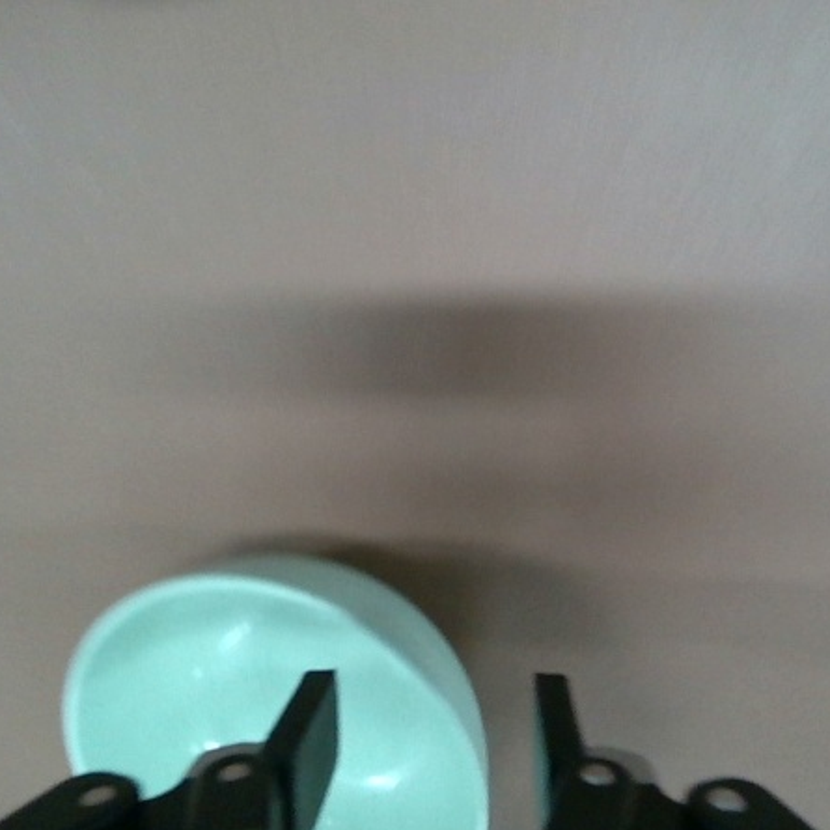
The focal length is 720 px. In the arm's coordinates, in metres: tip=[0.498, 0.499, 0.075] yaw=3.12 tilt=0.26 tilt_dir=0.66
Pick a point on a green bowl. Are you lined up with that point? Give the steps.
Green bowl: pixel (166, 681)
Going straight down, the gripper lands at: (498, 565)
Offset right in the picture ≈ -0.115 m
Offset up in the picture ≈ -0.043 m
Picture right, in the arm's axes = (cos(yaw), sin(yaw)) = (cos(3.12), sin(3.12)) = (-1.000, 0.022)
Picture up, in the arm's axes = (-sin(yaw), cos(yaw)) = (-0.022, -1.000)
Move = offset right × picture right + offset up × picture up = -0.115 × (-1.000, 0.022) + (-0.043) × (-0.022, -1.000) = (0.116, 0.040) m
Goal = tip + move = (0.498, 0.499) + (0.116, 0.040) = (0.614, 0.539) m
Distance to move = √(0.116² + 0.040²) = 0.123 m
Lined up (within 0.02 m)? 0.123 ≥ 0.02, so no
